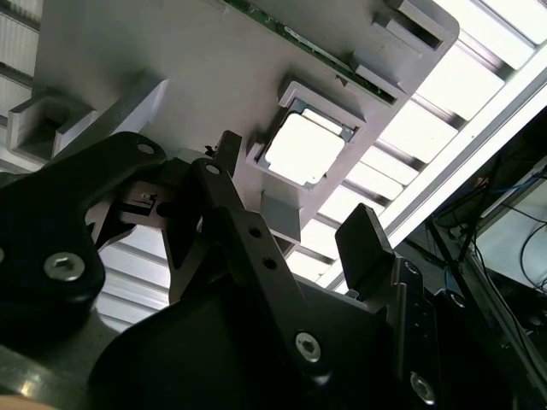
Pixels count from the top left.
Query: how much further is the point at (498, 54) than the point at (14, 376) from the cam
Answer in centimetres. Digits only.
Result: 16.0
Query: How far off is the point at (484, 283) from whoever took this picture (centimetres)? Digits only.
Result: 105.8
Query: Give the 3D distance separating the point at (388, 32) and the point at (14, 376). Answer in centimetres. Digits only.
Result: 21.9
